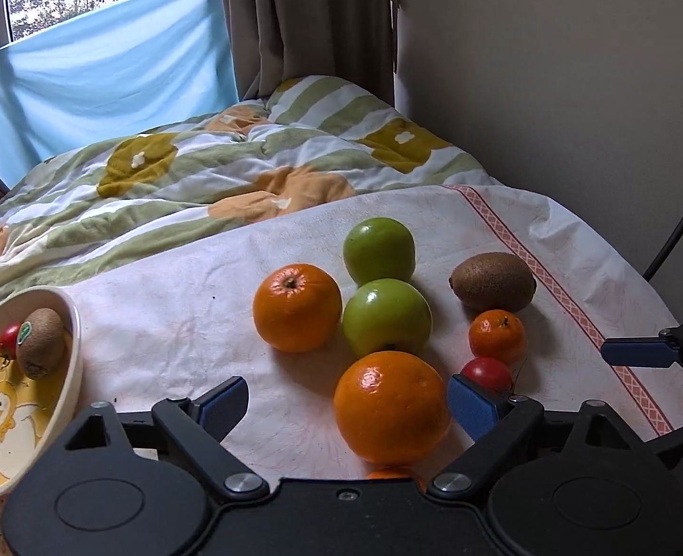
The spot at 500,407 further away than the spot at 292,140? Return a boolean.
False
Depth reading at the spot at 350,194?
Approximately 68.5 cm
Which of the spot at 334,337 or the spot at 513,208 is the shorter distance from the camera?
The spot at 334,337
